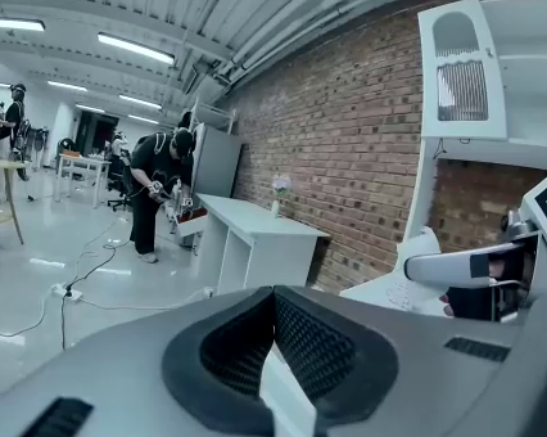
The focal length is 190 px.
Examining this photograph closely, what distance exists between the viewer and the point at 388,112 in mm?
949

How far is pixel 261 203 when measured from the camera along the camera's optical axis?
192.9 centimetres

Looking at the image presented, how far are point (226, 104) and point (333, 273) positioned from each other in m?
3.336

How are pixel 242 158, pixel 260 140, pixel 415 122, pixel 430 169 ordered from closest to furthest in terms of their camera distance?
pixel 430 169, pixel 415 122, pixel 260 140, pixel 242 158

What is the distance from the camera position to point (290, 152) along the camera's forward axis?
163.3 centimetres

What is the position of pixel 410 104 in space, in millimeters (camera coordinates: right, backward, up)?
(771, -843, 611)

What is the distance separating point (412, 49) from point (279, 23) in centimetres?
141.1

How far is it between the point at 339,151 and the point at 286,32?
138.1 centimetres

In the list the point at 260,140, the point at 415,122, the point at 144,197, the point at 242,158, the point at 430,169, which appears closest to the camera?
the point at 430,169

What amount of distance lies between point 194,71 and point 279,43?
1.780m

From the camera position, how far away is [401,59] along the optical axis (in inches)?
33.17

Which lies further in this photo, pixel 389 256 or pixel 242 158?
pixel 242 158

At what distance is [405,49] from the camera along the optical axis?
2.655 feet

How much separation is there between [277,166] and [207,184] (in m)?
0.893

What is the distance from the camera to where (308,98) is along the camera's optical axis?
148.8cm

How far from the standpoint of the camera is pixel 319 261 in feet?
4.263

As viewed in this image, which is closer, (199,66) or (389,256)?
(389,256)

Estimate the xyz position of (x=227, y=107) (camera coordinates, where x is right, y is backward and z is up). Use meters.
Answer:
(-0.806, -3.038, 1.960)

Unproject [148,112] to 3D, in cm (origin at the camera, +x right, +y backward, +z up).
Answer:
(-286.7, -353.7, 236.4)

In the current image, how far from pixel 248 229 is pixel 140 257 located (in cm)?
139.0

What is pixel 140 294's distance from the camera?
3.852ft

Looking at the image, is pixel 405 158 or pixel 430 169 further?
pixel 405 158

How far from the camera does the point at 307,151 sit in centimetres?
147.0
